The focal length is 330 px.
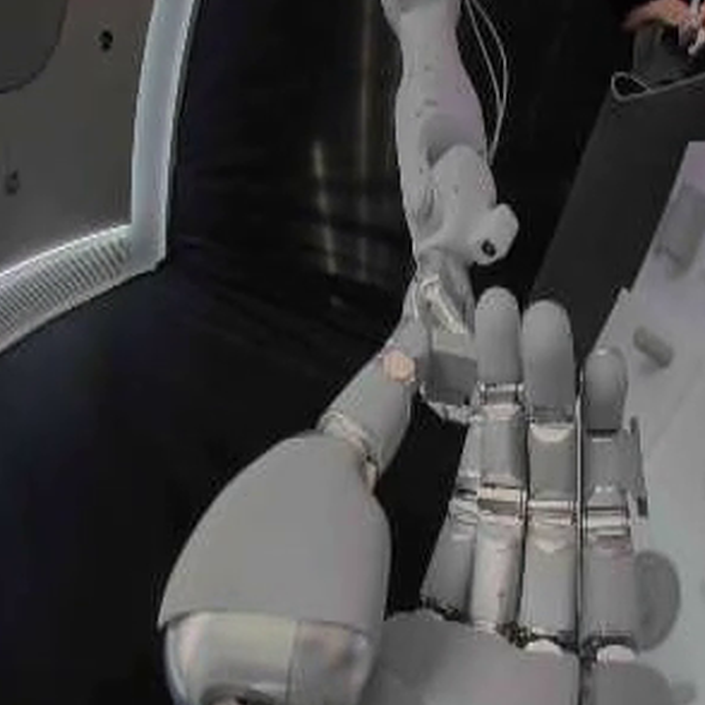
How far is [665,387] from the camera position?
0.190 meters

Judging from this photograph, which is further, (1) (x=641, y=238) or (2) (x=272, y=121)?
(2) (x=272, y=121)

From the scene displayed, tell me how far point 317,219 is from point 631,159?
1162mm

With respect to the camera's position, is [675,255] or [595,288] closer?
[675,255]

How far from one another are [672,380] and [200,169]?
1.739 metres

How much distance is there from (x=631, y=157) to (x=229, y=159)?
146.9 centimetres

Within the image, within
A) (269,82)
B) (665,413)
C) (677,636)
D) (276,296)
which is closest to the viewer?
(677,636)

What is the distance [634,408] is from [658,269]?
13.4 cm

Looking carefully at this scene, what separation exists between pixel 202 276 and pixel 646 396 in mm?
1804

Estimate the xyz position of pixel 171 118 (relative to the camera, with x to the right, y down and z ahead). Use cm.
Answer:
(-86.0, -89.8, 131.6)

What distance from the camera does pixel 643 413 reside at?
8.24 inches

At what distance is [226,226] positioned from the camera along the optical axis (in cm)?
150.1

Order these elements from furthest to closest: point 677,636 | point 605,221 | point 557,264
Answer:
point 557,264, point 605,221, point 677,636

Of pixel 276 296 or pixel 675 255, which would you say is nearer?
pixel 675 255

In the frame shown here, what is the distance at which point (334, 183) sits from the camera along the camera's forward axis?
1.278 metres

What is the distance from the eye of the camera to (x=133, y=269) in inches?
57.12

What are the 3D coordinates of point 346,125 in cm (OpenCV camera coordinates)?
(-4.1, -69.6, 116.9)

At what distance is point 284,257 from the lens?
147.6cm

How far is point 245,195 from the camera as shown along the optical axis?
1.415 meters

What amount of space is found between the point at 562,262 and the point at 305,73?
111.7cm

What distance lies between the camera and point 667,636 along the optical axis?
11.2 cm

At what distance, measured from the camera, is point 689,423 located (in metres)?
0.160

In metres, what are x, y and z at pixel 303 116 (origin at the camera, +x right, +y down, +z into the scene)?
(-0.213, -0.757, 1.208)
